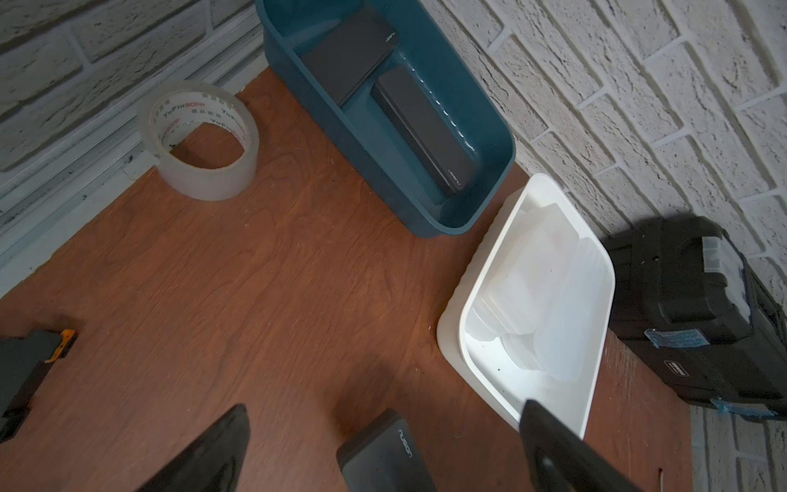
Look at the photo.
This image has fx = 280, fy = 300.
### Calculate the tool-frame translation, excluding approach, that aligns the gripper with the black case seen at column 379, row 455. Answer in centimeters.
0.8 left, 18.4 down

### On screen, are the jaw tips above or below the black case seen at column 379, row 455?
above

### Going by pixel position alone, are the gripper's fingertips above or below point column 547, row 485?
above

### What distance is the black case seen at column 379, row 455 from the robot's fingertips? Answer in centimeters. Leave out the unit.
20.4

